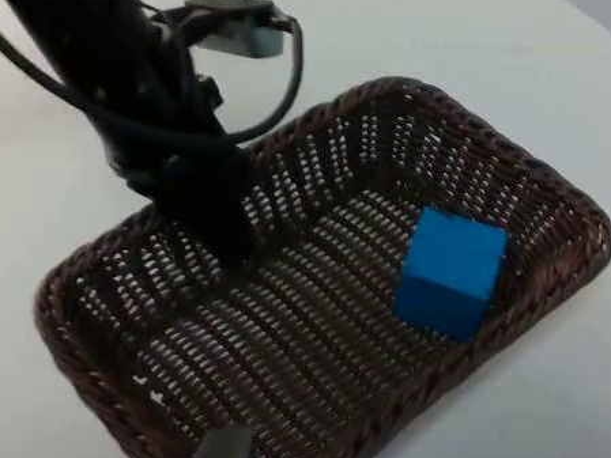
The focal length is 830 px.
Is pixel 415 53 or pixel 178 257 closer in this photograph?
pixel 178 257

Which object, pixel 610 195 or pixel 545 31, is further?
pixel 545 31

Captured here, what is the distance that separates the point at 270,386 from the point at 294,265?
96 millimetres

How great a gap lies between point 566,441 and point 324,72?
369 millimetres

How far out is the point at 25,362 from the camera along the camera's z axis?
1.774 ft

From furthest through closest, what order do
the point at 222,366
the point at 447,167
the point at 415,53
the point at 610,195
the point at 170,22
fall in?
the point at 415,53 > the point at 610,195 > the point at 447,167 > the point at 222,366 > the point at 170,22

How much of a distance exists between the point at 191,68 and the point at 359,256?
0.210 metres

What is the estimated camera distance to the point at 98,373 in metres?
0.441

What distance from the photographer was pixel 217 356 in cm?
53.3

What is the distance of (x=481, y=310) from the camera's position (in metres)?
0.486

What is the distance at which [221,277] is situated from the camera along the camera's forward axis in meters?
0.565

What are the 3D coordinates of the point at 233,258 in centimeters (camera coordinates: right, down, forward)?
(-4.8, 2.0, 54.8)

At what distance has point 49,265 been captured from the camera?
1.932 feet

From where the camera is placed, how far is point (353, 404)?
0.508 metres

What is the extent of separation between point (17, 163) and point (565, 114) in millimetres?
446

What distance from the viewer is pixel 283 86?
71.3 cm

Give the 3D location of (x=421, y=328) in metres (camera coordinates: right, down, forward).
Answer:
(0.075, 0.064, 0.533)

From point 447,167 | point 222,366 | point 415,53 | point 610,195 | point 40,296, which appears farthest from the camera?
point 415,53

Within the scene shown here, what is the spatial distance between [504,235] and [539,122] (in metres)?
0.222

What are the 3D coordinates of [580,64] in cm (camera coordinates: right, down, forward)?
(24.0, -14.4, 74.0)

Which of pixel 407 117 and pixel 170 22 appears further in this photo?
pixel 407 117

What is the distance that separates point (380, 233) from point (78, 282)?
0.218m

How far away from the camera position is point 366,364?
52.6 centimetres
